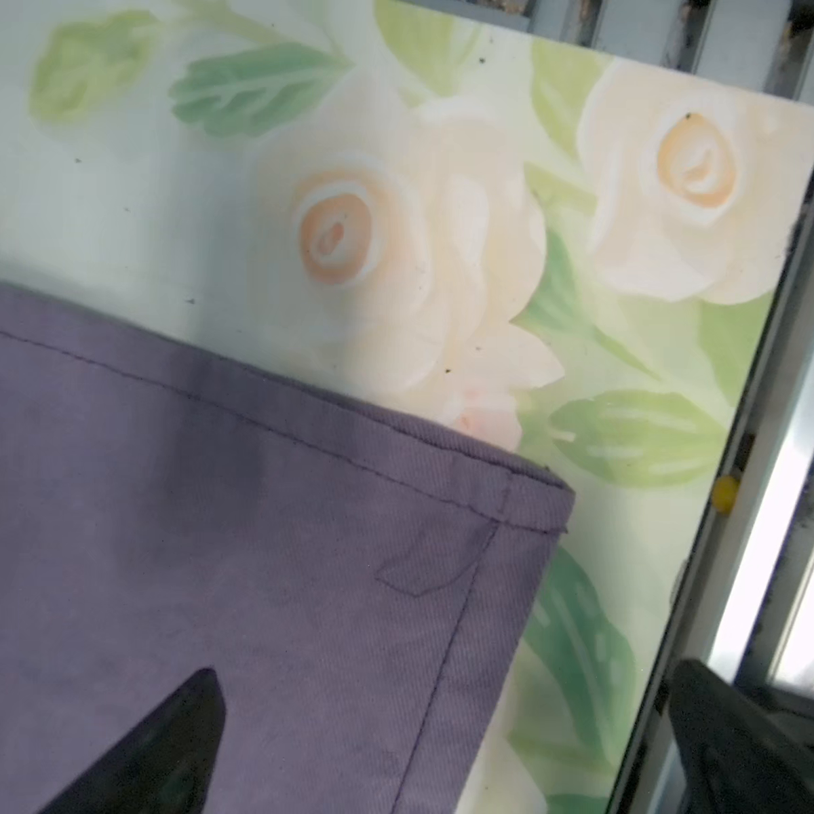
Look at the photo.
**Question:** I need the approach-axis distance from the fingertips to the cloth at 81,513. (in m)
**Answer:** 0.050 meters

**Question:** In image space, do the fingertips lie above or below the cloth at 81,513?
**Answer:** below

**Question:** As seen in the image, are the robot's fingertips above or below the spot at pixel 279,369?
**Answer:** below

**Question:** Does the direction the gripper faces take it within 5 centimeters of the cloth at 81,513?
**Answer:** no

